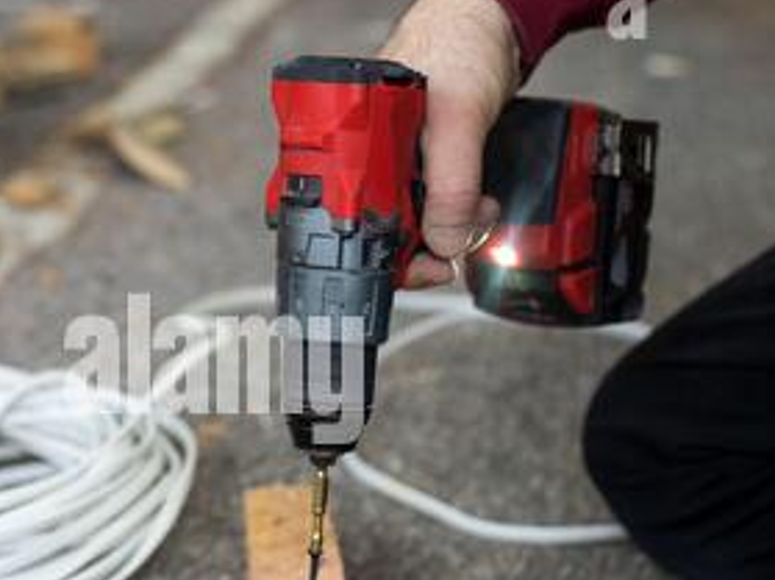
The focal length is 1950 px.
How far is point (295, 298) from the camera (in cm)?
87.3
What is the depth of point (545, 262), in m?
1.04
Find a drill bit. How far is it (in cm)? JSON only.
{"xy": [312, 564], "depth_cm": 93.8}
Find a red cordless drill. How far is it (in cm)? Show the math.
Position in the image: (379, 234)
Endpoints: (284, 312), (651, 123)
Size in the image = sqrt((651 - 284)^2 + (312 - 123)^2) = 413 px
True size: about 18.6 cm
Distance = focal length * true size / size in the image = 1950 * 18.6 / 413 = 87.8 cm
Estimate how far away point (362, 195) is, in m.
0.85
